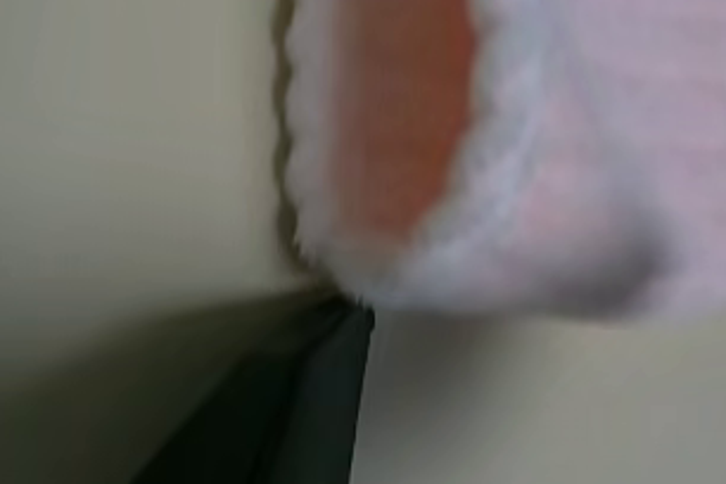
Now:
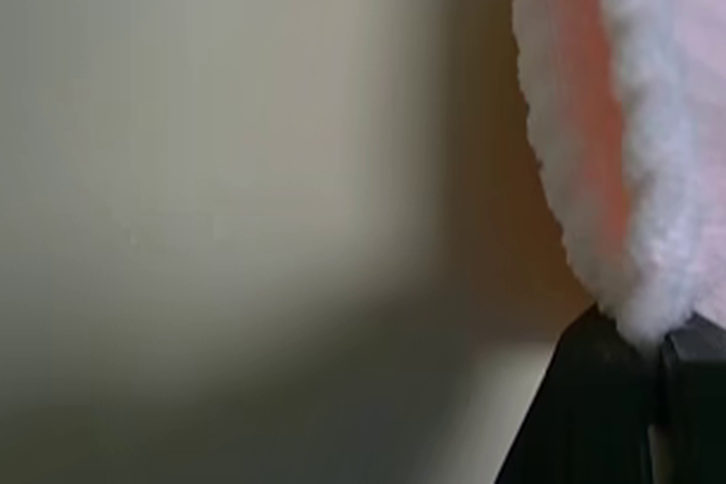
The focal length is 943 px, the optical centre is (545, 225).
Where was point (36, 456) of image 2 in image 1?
out of view
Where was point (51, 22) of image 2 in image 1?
out of view
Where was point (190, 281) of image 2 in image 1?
out of view
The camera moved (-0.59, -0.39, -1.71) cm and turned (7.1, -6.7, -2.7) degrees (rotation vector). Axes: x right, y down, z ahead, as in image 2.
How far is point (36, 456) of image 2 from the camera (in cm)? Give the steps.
Same point in image 1: out of view, so can't triangulate
Depth ≈ 10.8 cm
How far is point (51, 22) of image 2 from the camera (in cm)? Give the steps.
Same point in image 1: out of view, so can't triangulate
Depth ≈ 11.3 cm
